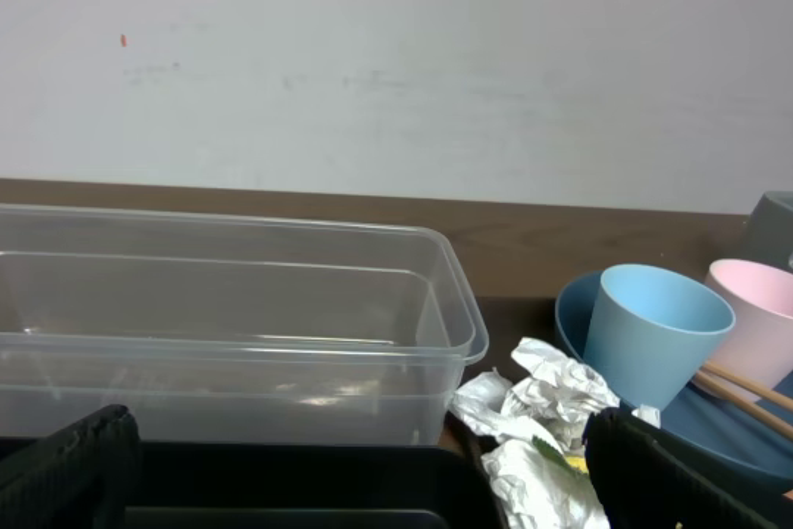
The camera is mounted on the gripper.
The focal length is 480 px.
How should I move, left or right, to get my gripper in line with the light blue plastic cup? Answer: right
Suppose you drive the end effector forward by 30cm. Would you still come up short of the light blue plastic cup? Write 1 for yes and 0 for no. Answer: 0
